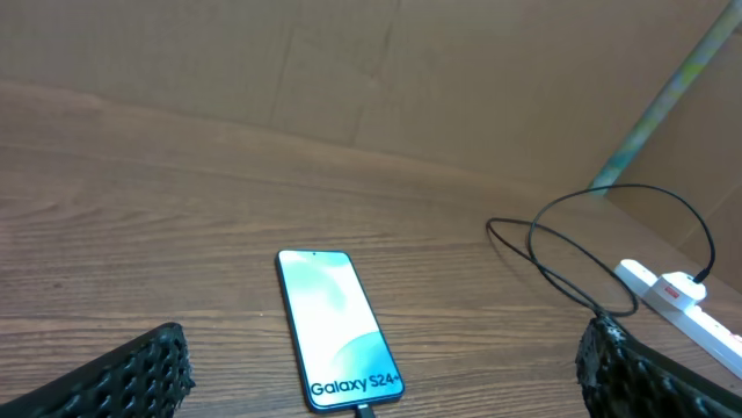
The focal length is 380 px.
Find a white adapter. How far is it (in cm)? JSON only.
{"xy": [670, 294], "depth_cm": 52.5}
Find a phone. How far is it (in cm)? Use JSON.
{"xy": [351, 377], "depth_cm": 27.2}
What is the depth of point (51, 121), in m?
0.418
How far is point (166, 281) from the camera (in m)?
0.295
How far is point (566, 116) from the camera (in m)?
0.800
